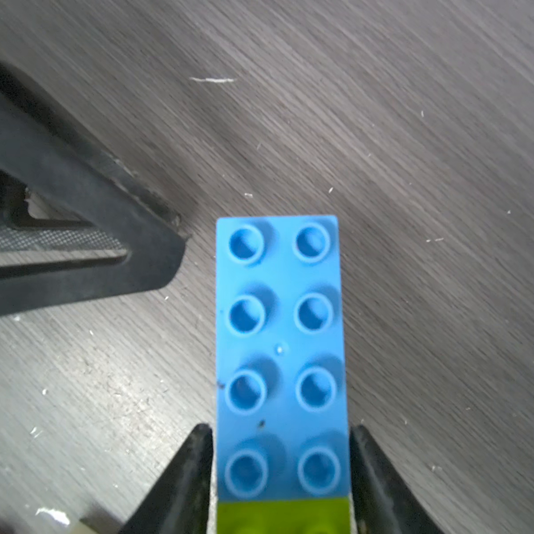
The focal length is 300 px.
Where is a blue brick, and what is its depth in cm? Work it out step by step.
Location: (283, 449)
Opposite edges: (216, 360), (343, 356)
Span in the image = sqrt((343 - 216)^2 + (360 - 356)^2) = 127 px
Real span ≈ 3.3 cm
Depth = focal length * real span / span in the image = 300 * 3.3 / 127 = 7.8 cm
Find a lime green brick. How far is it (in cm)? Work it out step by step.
Location: (312, 516)
Opposite edges: (217, 515), (349, 515)
Span in the image = 349 - 217 = 132 px
Real span ≈ 3.2 cm
Depth = focal length * real span / span in the image = 300 * 3.2 / 132 = 7.3 cm
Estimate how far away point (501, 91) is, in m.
0.160
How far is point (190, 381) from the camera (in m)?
0.143
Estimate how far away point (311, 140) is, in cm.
15.5
